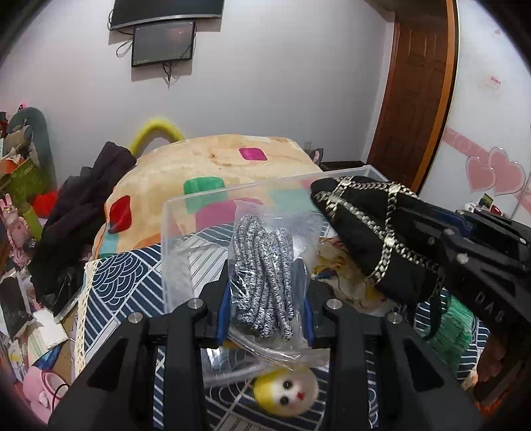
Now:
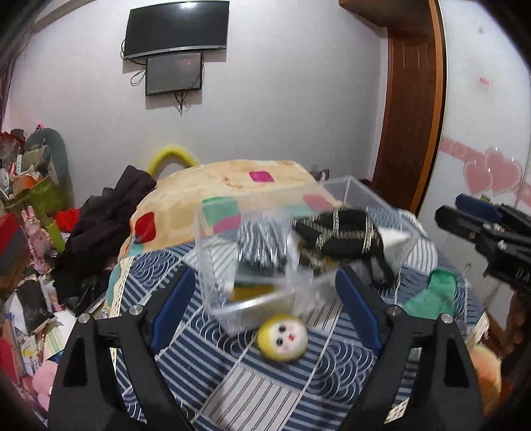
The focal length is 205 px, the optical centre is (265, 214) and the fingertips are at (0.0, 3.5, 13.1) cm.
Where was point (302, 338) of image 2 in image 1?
[313, 394]
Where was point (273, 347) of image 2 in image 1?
[276, 405]
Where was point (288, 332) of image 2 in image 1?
[296, 388]
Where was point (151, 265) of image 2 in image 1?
[115, 276]
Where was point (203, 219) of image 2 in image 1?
[182, 208]
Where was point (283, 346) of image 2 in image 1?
[289, 405]
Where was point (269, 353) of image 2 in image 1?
[271, 410]
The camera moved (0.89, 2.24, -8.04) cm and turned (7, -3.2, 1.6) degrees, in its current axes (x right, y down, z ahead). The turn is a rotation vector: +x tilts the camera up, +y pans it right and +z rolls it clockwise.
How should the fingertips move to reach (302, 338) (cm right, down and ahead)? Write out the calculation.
Same point in image 1: (313, 394)
Lens distortion: too large to triangulate
Depth ≈ 16.0 cm
Right of the camera ≈ 3.4 cm
Down from the camera ≈ 11.4 cm
From the fingertips = (right, down, depth) - fingertips = (3.4, 11.4, 16.0) - (0.0, 3.5, 13.1) = (3.4, 7.9, 2.9) cm
Between the fingers? no
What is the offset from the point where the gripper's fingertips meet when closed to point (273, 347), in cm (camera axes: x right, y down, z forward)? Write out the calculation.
Same point in image 1: (276, 405)
Lens distortion: too large to triangulate
Depth ≈ 15.7 cm
Right of the camera ≈ 0.7 cm
Down from the camera ≈ 12.1 cm
From the fingertips = (right, down, depth) - fingertips = (0.7, 12.1, 15.7) - (0.0, 3.5, 13.1) = (0.7, 8.6, 2.6) cm
Between the fingers? no
